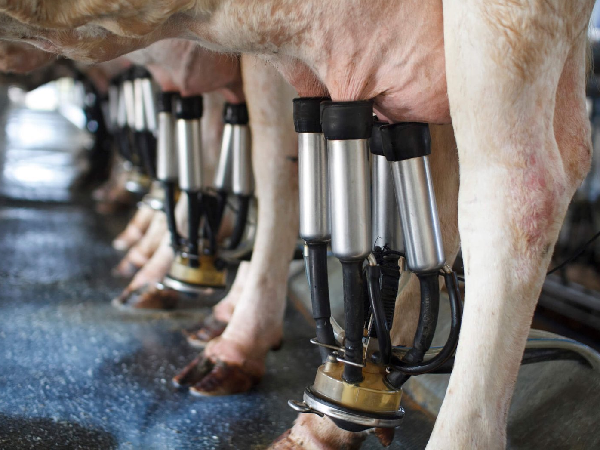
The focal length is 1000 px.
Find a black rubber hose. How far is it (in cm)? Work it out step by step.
Pixel: (319, 295)
Endpoints: (315, 243), (325, 360)
Apparent size = √((325 − 315)² + (360 − 243)²) = 117 px
Real size ≈ 13.0 cm
Distance from the camera = focal length × real size ÷ apparent size = 1000 × 13.0 ÷ 117 = 111.1 cm
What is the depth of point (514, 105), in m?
0.989
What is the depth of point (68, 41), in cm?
99.8
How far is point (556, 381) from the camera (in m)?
1.271
